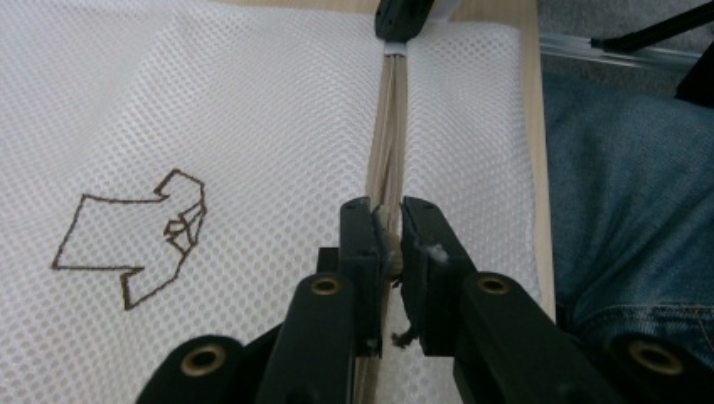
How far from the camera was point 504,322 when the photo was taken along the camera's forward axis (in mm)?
60

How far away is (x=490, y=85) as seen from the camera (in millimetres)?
191

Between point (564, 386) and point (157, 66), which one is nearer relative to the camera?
point (564, 386)

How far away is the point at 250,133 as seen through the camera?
18.4 centimetres

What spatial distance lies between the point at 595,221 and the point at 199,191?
0.768 feet

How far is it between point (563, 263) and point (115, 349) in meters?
0.254

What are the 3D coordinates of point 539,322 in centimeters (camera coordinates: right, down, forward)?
(3.0, 2.0, 6.0)

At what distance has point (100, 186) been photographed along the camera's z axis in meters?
0.169

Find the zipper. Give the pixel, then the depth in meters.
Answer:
[388,127], 0.183 meters

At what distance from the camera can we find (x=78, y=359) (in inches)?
5.36

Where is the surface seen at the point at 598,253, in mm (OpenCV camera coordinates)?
(155, 33, 233)

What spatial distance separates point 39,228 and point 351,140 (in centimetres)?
14.4

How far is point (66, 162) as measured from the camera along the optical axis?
0.571 ft

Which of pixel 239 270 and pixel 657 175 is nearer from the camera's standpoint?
pixel 239 270

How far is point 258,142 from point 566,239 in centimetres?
20.4

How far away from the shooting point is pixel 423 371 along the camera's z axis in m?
0.106

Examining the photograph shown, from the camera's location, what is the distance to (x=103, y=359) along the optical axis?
0.137 metres

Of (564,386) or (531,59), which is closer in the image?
(564,386)
